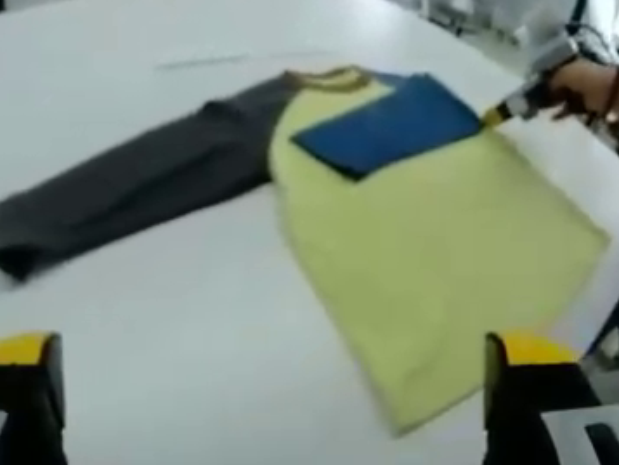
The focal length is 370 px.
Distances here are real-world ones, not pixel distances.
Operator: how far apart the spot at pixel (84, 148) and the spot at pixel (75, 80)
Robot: 18.0 centimetres
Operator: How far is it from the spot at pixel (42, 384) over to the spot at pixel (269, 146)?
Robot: 32.0 centimetres
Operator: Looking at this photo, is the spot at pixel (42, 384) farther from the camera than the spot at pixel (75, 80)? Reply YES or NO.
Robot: NO
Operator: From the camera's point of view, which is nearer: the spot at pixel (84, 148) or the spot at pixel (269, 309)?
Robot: the spot at pixel (269, 309)
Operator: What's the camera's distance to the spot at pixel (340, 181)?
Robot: 34.8 centimetres
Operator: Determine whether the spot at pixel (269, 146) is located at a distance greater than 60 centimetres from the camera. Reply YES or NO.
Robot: NO
